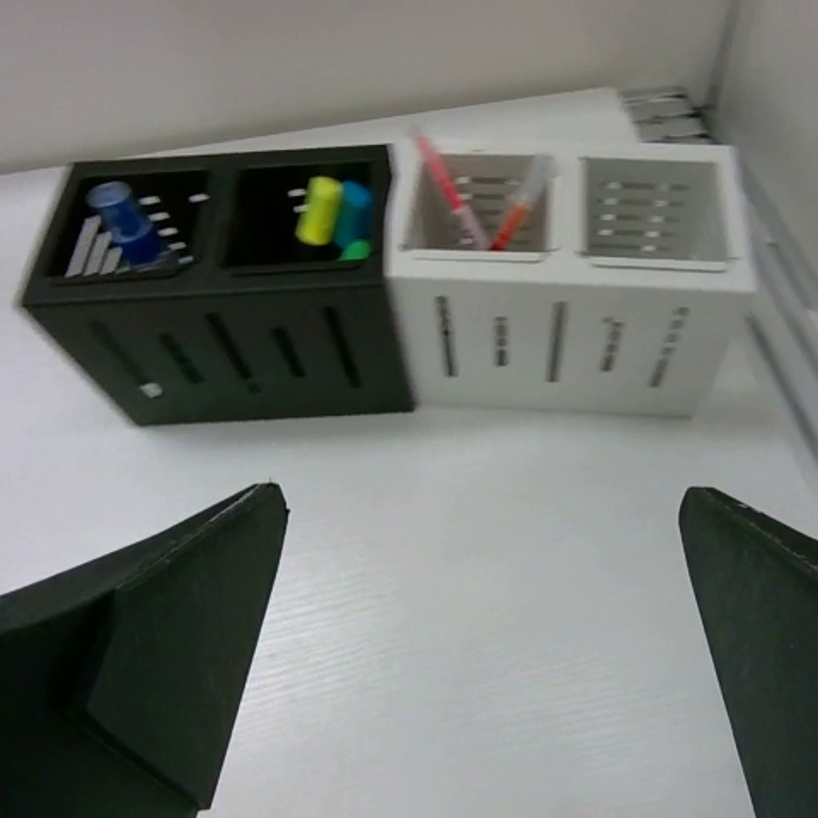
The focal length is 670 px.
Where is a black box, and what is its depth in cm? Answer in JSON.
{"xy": [258, 324], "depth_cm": 35.2}
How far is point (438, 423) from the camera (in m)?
0.43
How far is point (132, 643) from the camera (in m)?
0.09
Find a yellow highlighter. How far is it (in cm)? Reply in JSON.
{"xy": [316, 229], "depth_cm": 37.5}
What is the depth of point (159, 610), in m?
0.10
